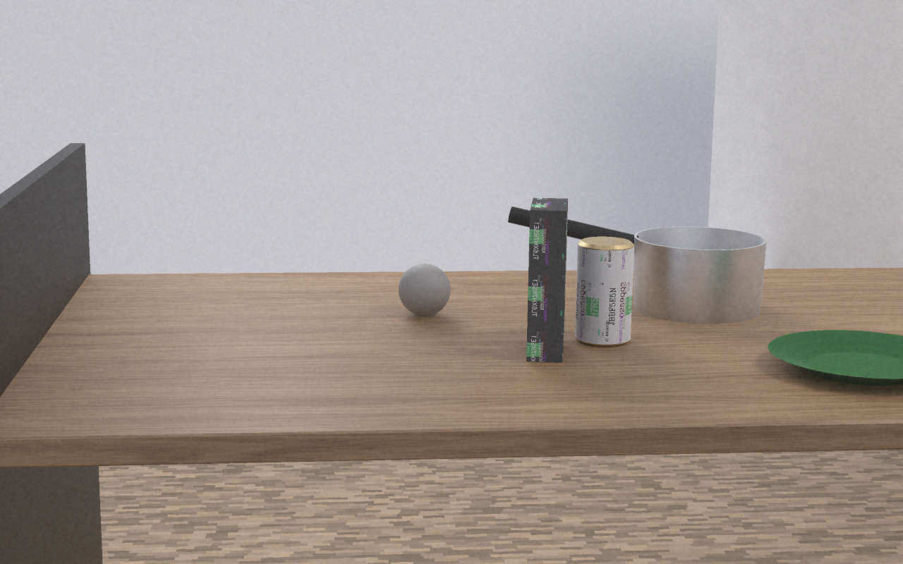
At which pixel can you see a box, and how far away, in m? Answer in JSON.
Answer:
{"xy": [547, 280], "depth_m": 1.609}

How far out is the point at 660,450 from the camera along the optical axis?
1411mm

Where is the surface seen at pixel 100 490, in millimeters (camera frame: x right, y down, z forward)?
(-909, 540, 3737)

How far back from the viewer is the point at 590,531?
11.478 feet

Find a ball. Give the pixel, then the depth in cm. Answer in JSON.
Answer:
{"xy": [424, 289], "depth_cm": 180.5}

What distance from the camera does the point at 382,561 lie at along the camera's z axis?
3.309m

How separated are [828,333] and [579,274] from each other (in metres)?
0.303

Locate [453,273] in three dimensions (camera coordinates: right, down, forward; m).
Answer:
(0.004, -0.013, 2.104)

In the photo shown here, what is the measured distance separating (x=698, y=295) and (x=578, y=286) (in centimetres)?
19.3

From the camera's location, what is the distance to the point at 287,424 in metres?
1.395

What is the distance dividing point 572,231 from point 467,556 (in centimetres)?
161.1

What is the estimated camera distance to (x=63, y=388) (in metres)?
1.505

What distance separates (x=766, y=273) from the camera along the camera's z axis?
2.130 meters

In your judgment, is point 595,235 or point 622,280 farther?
point 595,235

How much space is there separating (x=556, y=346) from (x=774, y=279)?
0.584 m

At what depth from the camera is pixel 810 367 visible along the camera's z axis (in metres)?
1.600

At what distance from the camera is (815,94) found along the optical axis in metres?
6.124

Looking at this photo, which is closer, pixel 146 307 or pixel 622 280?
pixel 622 280

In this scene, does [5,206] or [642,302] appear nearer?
[5,206]
